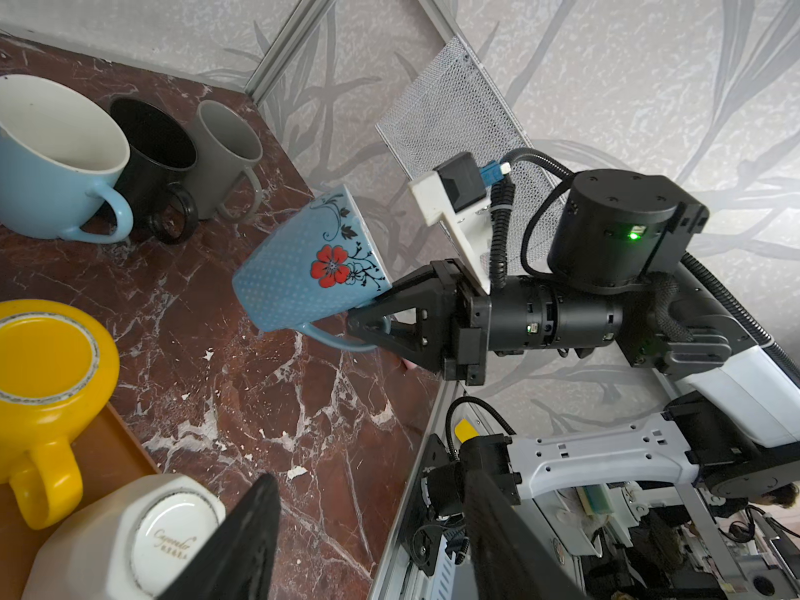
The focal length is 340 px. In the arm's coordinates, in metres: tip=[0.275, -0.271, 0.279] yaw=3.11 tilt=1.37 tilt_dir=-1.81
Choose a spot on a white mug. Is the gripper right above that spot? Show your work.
White mug: at (126, 544)
Going straight down, the gripper lands at: (151, 580)
Gap right in the picture ~ -0.018 m
Gap up in the picture ~ 0.012 m
Picture right, in the arm's axes = (cos(yaw), sin(yaw)) = (cos(3.11), sin(3.11)) = (-1.000, 0.032)
Picture up, in the arm's axes = (-sin(yaw), cos(yaw)) = (-0.032, -1.000)
Move = gap right * picture right + gap up * picture up = -0.018 * (-1.000, 0.032) + 0.012 * (-0.032, -1.000) = (0.018, -0.013) m
Goal = tip + move = (0.275, -0.271) + (0.018, -0.013) = (0.293, -0.284) m
Distance to move = sqrt(0.018**2 + (-0.013)**2) = 0.022 m
Lined up (within 0.02 m)? 0.022 >= 0.02, so no
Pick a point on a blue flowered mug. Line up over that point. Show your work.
Blue flowered mug: at (312, 271)
Going straight down, the gripper lands at: (151, 580)
Gap right in the picture ~ 0.002 m
Gap up in the picture ~ 0.144 m
Picture right, in the arm's axes = (cos(yaw), sin(yaw)) = (cos(3.11), sin(3.11)) = (-1.000, 0.032)
Picture up, in the arm's axes = (-sin(yaw), cos(yaw)) = (-0.032, -1.000)
Move = gap right * picture right + gap up * picture up = 0.002 * (-1.000, 0.032) + 0.144 * (-0.032, -1.000) = (-0.007, -0.144) m
Goal = tip + move = (0.275, -0.271) + (-0.007, -0.144) = (0.268, -0.415) m
Distance to move = sqrt((-0.007)**2 + (-0.144)**2) = 0.144 m
Lined up before the move (within 0.02 m)? 0.144 >= 0.02, so no
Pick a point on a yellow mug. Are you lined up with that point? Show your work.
Yellow mug: at (16, 378)
Going straight down, the gripper lands at: (151, 580)
Gap right in the picture ~ -0.097 m
Gap up in the picture ~ 0.070 m
Picture right, in the arm's axes = (cos(yaw), sin(yaw)) = (cos(3.11), sin(3.11)) = (-1.000, 0.032)
Picture up, in the arm's axes = (-sin(yaw), cos(yaw)) = (-0.032, -1.000)
Move = gap right * picture right + gap up * picture up = -0.097 * (-1.000, 0.032) + 0.070 * (-0.032, -1.000) = (0.095, -0.073) m
Goal = tip + move = (0.275, -0.271) + (0.095, -0.073) = (0.370, -0.344) m
Distance to move = sqrt(0.095**2 + (-0.073)**2) = 0.120 m
Lined up (within 0.02 m)? 0.120 >= 0.02, so no
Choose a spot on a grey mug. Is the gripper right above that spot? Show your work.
Grey mug: at (219, 151)
Going straight down, the gripper lands at: (151, 580)
Gap right in the picture ~ -0.086 m (measured parallel to the ground, though from here the point appears right of the landing spot)
Gap up in the picture ~ 0.349 m
Picture right, in the arm's axes = (cos(yaw), sin(yaw)) = (cos(3.11), sin(3.11)) = (-1.000, 0.032)
Picture up, in the arm's axes = (-sin(yaw), cos(yaw)) = (-0.032, -1.000)
Move = gap right * picture right + gap up * picture up = -0.086 * (-1.000, 0.032) + 0.349 * (-0.032, -1.000) = (0.075, -0.352) m
Goal = tip + move = (0.275, -0.271) + (0.075, -0.352) = (0.350, -0.623) m
Distance to move = sqrt(0.075**2 + (-0.352)**2) = 0.360 m
Lined up (within 0.02 m)? 0.360 >= 0.02, so no
